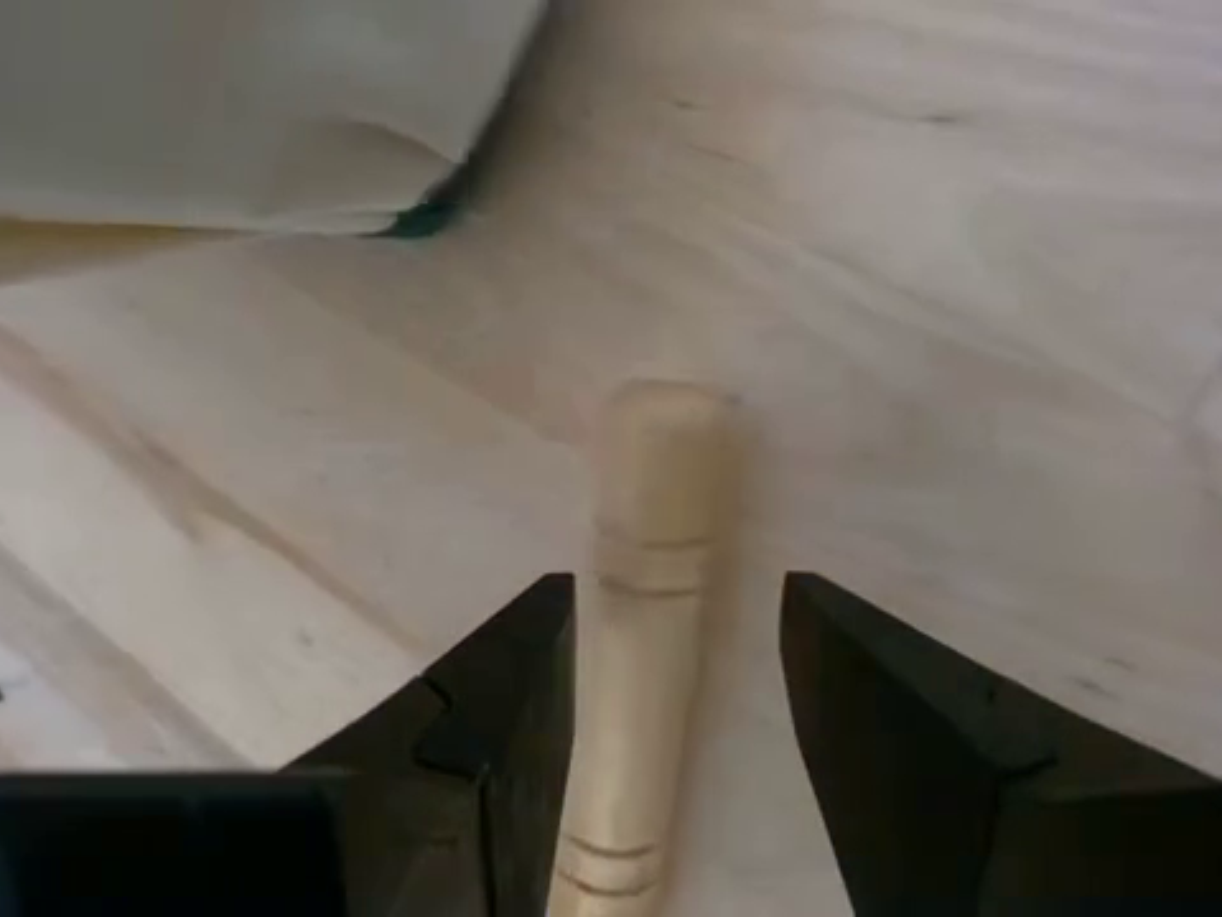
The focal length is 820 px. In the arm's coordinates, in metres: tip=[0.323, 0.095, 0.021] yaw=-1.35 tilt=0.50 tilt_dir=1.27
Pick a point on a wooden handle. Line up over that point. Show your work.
Wooden handle: pixel (668, 431)
Where the gripper would land: (721, 567)
Error right in the picture ≈ -0.009 m
Error up in the picture ≈ 0.021 m
Picture right, in the arm's axes = (cos(yaw), sin(yaw)) = (cos(-1.35), sin(-1.35)) = (0.219, -0.976)
Picture up, in the arm's axes = (-sin(yaw), cos(yaw)) = (0.976, 0.219)
Move = error right * picture right + error up * picture up = -0.009 * (0.219, -0.976) + 0.021 * (0.976, 0.219) = (0.019, 0.013) m
New position = tip + move = (0.323, 0.095) + (0.019, 0.013) = (0.342, 0.108) m
Distance to move = sqrt(0.019^2 + 0.013^2) = 0.023 m
Lined up already (within 0.02 m)? 0.023 >= 0.02, so no
